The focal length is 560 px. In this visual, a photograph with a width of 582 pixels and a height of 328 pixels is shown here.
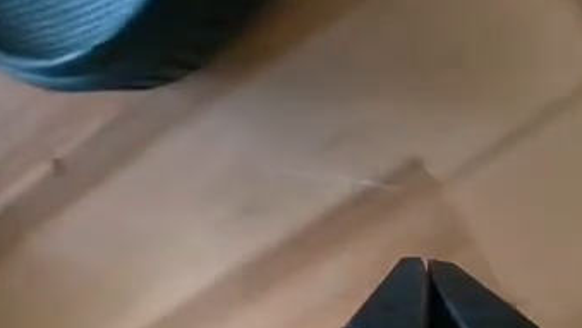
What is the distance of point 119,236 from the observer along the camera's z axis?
5.69 inches

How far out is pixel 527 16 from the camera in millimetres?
108

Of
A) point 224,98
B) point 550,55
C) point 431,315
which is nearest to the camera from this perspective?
point 431,315

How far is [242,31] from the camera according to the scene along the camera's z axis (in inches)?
4.95

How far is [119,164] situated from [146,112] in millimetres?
15

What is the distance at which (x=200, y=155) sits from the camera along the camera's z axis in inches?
5.23

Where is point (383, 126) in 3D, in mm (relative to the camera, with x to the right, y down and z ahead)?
(20, -8, 120)

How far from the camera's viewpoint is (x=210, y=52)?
0.128 metres

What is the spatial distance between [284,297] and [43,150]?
6.8cm

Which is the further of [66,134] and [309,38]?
[66,134]

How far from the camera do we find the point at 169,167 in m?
0.136

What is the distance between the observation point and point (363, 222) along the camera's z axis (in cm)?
12.5

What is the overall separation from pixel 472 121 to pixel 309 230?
0.145 ft

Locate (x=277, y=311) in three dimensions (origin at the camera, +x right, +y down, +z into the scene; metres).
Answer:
(-0.003, 0.036, 0.135)

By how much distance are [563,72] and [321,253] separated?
2.60 inches

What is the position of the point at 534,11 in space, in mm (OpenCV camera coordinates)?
(49, -31, 107)

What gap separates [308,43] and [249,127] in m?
0.023

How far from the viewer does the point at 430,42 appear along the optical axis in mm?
114

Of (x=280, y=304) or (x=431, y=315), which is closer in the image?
(x=431, y=315)

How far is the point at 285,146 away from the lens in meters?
0.126

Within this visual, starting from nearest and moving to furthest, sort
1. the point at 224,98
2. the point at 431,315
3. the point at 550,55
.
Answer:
the point at 431,315 < the point at 550,55 < the point at 224,98

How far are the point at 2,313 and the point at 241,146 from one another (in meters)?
0.083
